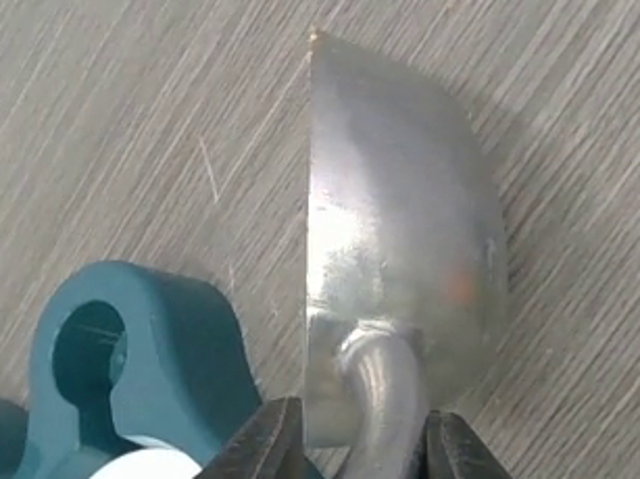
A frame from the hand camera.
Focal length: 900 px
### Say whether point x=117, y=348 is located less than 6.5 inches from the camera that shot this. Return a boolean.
false

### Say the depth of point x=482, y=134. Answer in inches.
around 10.4 inches

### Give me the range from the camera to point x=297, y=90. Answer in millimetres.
around 310 millimetres

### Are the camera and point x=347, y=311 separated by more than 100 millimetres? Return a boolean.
true

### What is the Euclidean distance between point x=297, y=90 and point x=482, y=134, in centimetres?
around 7.4 centimetres

